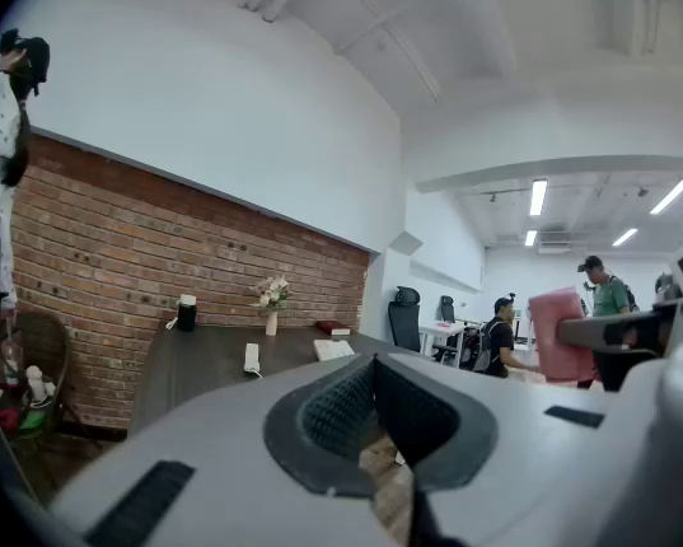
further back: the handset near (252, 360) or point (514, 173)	point (514, 173)
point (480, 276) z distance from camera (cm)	460.2
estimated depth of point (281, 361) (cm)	71.9
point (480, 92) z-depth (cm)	108.6
